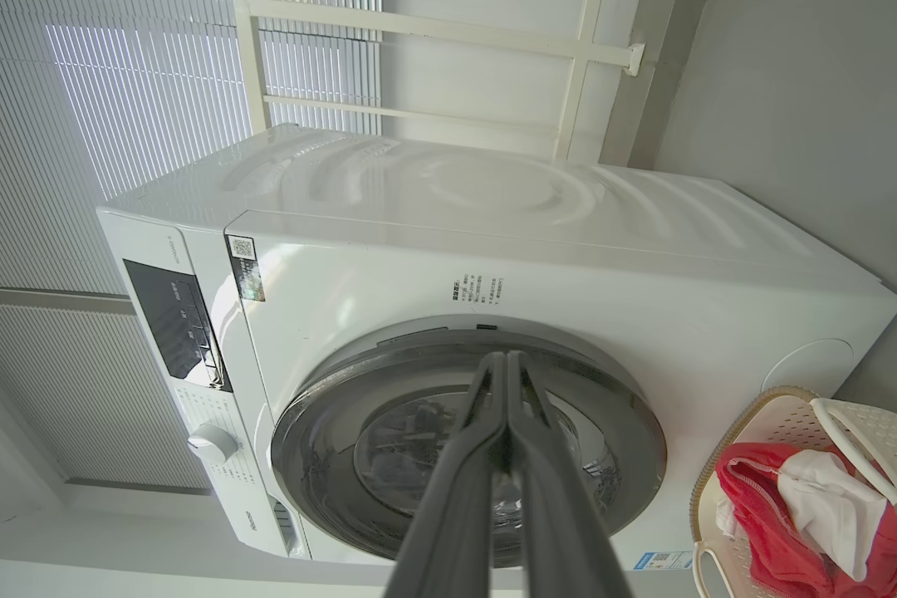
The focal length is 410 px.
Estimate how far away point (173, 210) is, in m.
0.371
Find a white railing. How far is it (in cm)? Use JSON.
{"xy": [577, 48], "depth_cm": 105.8}
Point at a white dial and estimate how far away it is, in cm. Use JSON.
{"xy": [212, 443], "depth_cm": 49.2}
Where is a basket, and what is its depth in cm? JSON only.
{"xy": [857, 422], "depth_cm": 37.3}
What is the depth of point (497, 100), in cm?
123.2
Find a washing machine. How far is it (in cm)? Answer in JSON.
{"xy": [345, 260], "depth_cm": 37.1}
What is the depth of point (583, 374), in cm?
39.3
